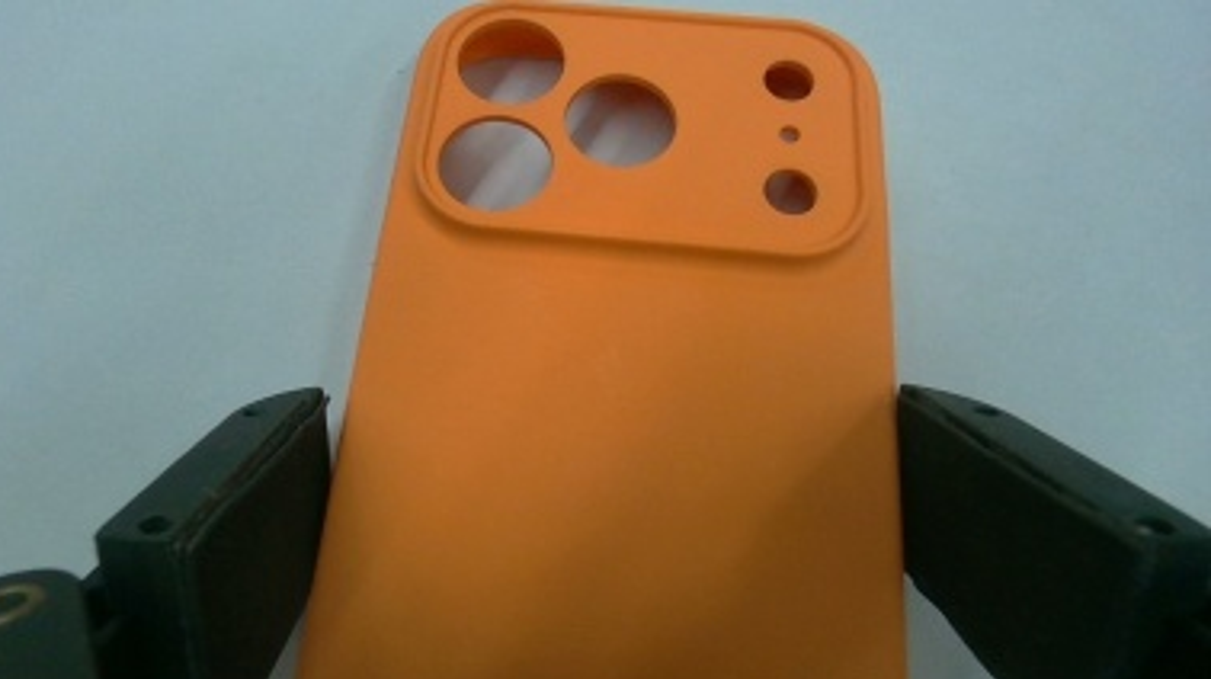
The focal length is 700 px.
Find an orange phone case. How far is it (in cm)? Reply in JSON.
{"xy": [603, 600], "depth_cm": 8.0}
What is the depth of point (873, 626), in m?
0.08
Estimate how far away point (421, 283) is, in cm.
9.1
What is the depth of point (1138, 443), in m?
0.10
